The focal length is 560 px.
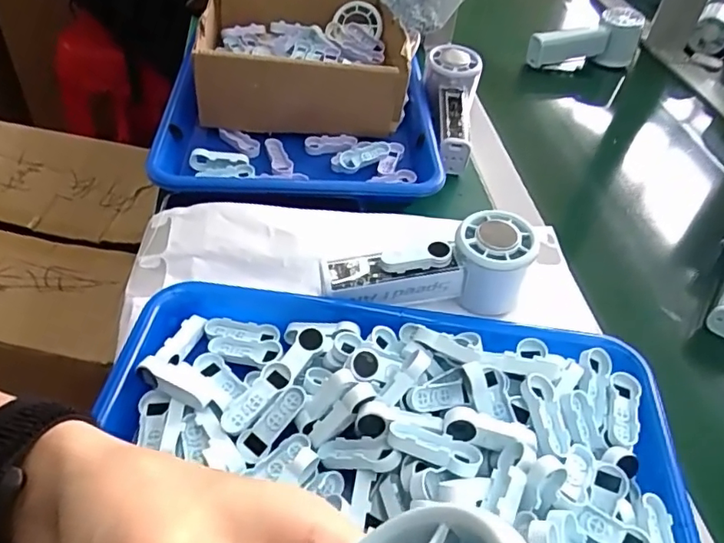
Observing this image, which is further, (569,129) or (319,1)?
(569,129)

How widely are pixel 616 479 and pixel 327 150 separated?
36.8 cm

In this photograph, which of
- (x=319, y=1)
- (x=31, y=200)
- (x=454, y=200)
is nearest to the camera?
(x=454, y=200)

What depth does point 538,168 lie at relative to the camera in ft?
3.144

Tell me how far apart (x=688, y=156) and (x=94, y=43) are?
44.10 inches

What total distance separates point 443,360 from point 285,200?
188mm

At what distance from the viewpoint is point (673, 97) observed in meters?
0.838

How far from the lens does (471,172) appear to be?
54.4 centimetres

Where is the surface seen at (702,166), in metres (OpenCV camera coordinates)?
(0.571, -0.175, 0.932)

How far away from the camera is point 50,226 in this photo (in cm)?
78.7

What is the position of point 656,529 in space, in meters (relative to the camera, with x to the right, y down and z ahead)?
(0.155, 0.136, 0.293)

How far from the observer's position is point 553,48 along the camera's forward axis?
73.0 cm

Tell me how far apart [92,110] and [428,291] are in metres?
1.129

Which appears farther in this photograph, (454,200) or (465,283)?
(454,200)

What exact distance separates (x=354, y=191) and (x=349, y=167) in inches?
2.03

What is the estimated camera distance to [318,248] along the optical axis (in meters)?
0.436

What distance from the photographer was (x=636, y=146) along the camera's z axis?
35.22 inches

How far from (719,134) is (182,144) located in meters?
0.707

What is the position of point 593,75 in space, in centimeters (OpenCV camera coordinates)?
(32.2, -27.2, 77.2)

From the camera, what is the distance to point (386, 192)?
0.474m

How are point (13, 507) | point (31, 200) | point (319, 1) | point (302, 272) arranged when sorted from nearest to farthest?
point (13, 507), point (302, 272), point (319, 1), point (31, 200)

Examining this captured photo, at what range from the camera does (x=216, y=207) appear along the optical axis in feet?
1.427

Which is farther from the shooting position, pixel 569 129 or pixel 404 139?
pixel 569 129
